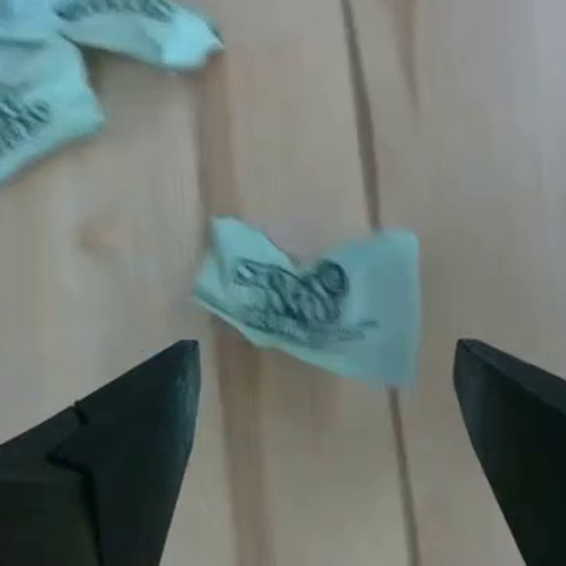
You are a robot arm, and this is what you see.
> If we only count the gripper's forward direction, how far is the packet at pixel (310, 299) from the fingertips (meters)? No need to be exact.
0.02
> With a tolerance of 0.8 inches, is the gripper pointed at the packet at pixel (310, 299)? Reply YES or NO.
YES
